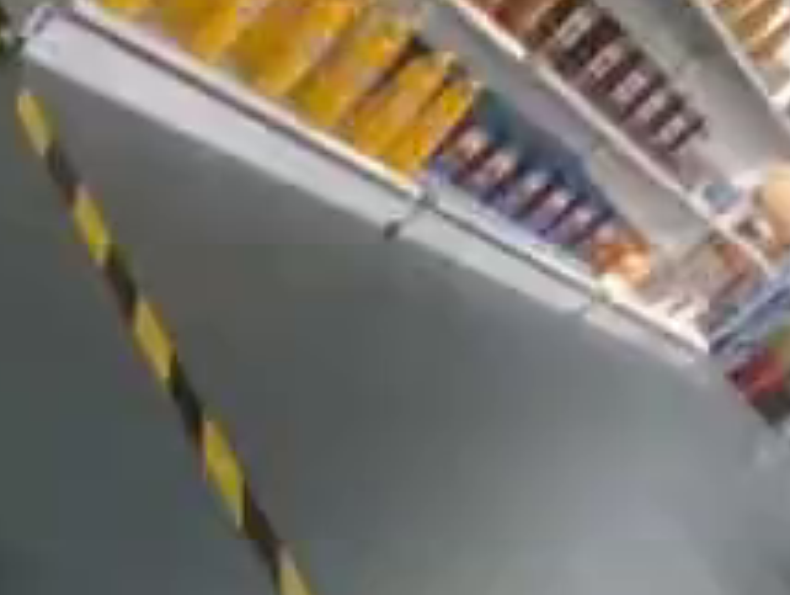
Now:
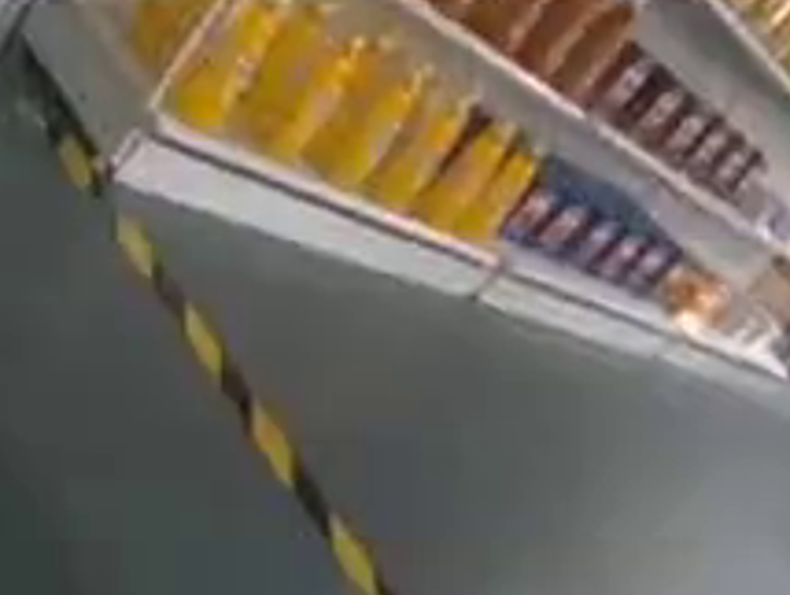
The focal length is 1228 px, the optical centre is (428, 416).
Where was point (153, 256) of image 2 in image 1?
[50, 135]
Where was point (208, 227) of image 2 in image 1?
[115, 114]
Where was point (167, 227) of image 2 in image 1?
[71, 108]
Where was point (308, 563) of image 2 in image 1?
[175, 469]
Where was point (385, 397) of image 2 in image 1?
[285, 313]
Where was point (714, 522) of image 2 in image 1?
[612, 483]
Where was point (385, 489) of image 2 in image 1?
[270, 404]
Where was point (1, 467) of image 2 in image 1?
out of view
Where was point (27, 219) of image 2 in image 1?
out of view
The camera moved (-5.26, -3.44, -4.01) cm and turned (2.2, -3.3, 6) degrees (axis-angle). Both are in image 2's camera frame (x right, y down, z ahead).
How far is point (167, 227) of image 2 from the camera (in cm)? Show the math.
Match in image 1: (71, 108)
Lens distortion: small
With the camera's turn undone = (71, 108) rotated by (-2.2, 3.3, -6) degrees = (122, 196)
Disparity in x = 122 - 167 = -45 px
Pixels from centre = 122 - 428 = -306 px
Depth = (focal length * move right - pixels from centre * move ahead) / disparity = (1228 * (-5.26) - (-306) * (-4.01)) / (-45) = (-6459.28 - 1227.06) / (-45) = -7686.34 / (-45) = 170.8 cm
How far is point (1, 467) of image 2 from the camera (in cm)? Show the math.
Match in image 1: out of view, so can't triangulate
Estimated depth ~ 106.8 cm
